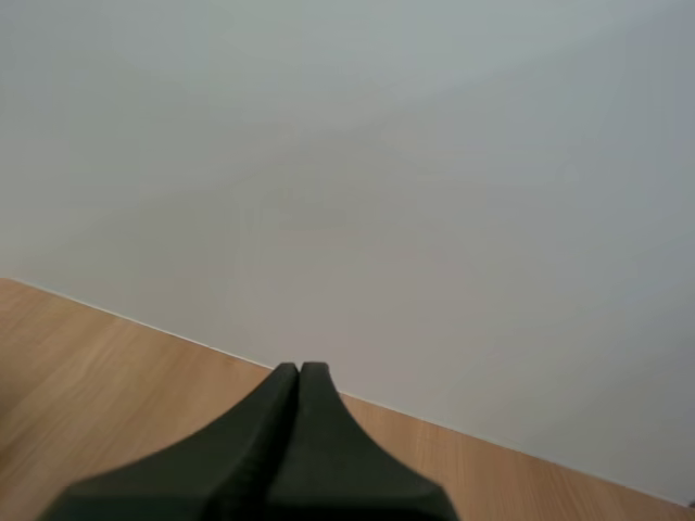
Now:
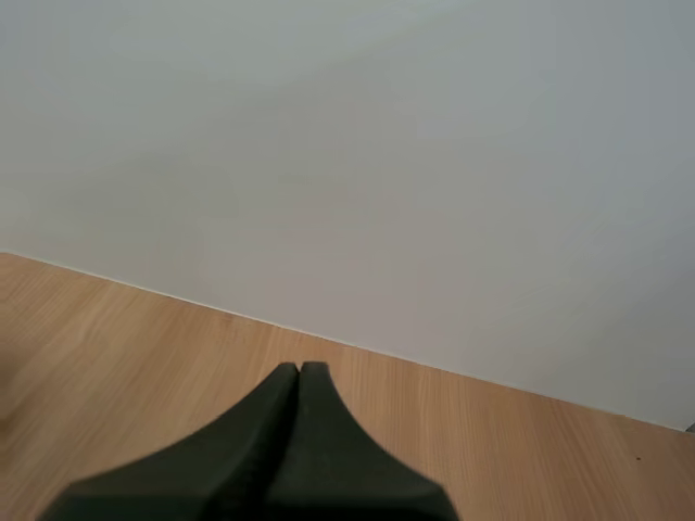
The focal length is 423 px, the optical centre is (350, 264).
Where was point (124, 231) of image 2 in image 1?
[136, 269]
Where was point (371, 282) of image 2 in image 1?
[375, 334]
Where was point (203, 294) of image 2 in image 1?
[207, 335]
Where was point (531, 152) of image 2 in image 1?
[535, 219]
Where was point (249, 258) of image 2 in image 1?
[256, 303]
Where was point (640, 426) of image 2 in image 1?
[640, 496]
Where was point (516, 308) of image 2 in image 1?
[516, 368]
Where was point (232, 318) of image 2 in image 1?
[234, 361]
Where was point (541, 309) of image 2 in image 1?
[541, 370]
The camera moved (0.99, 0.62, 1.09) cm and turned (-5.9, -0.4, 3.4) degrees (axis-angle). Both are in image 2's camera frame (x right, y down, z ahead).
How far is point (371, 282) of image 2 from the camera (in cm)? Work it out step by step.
In image 1: (375, 334)
Lens distortion: small
Without the rotation = (375, 334) rotated by (5.9, 0.4, -3.4) degrees = (380, 288)
Shift in x = 380 − 371 = 9 px, too small to triangulate
Depth ≈ 40.8 cm
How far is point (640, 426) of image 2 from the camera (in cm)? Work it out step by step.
In image 1: (640, 496)
Lens distortion: small
Without the rotation = (640, 496) rotated by (5.9, 0.4, -3.4) degrees = (642, 427)
Shift in x = 642 − 640 = 2 px, too small to triangulate
Depth ≈ 46.2 cm
